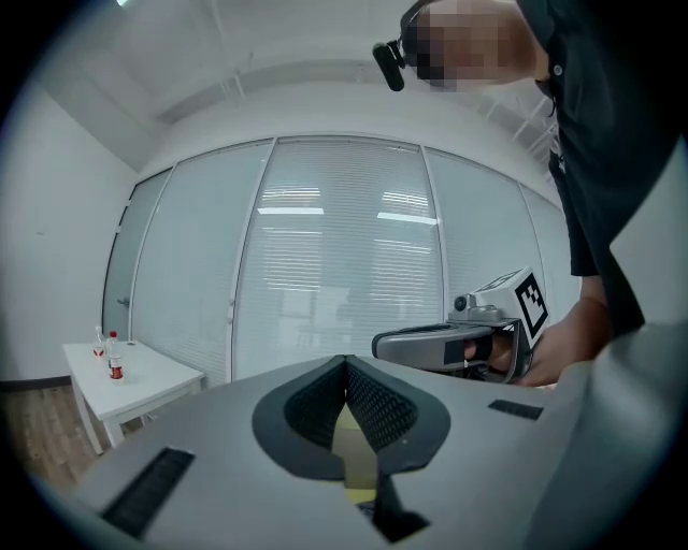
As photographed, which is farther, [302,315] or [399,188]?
[399,188]

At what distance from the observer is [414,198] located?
87.9 centimetres

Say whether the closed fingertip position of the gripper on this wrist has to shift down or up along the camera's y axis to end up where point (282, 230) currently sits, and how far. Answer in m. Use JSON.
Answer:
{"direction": "up", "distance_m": 0.307}

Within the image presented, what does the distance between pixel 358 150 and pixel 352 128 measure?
0.896 feet

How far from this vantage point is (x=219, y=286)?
2.493 feet

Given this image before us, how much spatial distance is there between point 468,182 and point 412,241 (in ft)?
2.471

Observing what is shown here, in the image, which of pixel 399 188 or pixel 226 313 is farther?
pixel 399 188

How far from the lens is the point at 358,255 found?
807 millimetres

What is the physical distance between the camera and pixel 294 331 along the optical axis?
0.736 meters

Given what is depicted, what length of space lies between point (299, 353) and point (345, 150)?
1.272 meters

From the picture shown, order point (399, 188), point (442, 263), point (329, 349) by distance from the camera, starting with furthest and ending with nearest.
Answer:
point (399, 188) > point (442, 263) > point (329, 349)

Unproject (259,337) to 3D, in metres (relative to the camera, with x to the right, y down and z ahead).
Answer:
(-0.419, 0.300, 0.725)

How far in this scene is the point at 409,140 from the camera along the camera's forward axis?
3.179 feet

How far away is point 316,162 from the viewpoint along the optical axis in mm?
921

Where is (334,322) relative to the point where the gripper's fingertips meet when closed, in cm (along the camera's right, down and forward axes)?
(-5.3, 16.1, 63.6)

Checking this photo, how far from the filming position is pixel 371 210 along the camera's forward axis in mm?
857

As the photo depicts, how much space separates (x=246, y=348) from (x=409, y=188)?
128.8 cm

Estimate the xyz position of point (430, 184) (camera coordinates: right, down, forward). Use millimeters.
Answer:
(558, -605, 898)

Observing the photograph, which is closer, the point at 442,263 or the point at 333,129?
the point at 442,263

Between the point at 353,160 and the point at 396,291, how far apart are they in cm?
87.2

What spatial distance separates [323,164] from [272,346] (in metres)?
1.100

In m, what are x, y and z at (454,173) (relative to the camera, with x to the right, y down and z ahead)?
(0.801, -0.760, 0.935)

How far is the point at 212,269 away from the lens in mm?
776

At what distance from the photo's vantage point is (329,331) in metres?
0.739

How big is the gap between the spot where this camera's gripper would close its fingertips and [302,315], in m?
0.685

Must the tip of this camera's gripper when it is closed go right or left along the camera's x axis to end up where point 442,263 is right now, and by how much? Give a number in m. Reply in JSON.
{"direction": "right", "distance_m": 0.520}

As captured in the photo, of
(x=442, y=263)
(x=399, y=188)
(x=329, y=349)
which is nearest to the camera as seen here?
(x=329, y=349)
